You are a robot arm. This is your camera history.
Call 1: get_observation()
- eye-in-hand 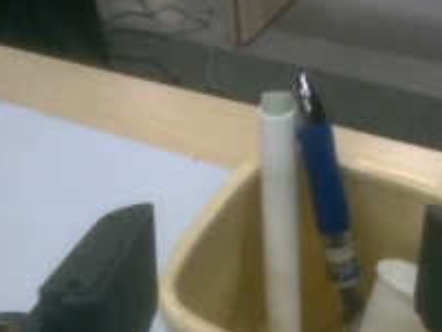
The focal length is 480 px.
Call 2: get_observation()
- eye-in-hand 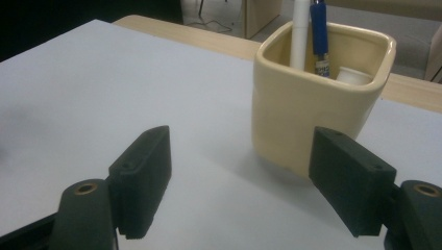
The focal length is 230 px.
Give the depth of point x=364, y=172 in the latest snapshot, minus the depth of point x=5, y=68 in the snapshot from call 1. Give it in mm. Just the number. -445
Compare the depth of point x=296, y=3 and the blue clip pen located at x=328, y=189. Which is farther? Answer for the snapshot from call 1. point x=296, y=3
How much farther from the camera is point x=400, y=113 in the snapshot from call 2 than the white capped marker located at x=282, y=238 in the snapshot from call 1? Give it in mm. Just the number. 100
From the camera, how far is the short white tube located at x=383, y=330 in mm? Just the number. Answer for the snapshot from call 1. 149
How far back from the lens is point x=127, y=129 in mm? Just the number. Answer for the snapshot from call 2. 277
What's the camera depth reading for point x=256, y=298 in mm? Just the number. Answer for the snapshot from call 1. 191
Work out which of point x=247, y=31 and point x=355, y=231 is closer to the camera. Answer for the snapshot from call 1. point x=355, y=231
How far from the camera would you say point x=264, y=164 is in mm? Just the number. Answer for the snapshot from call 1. 162
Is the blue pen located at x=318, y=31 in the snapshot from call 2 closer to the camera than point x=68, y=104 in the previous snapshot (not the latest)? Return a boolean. true
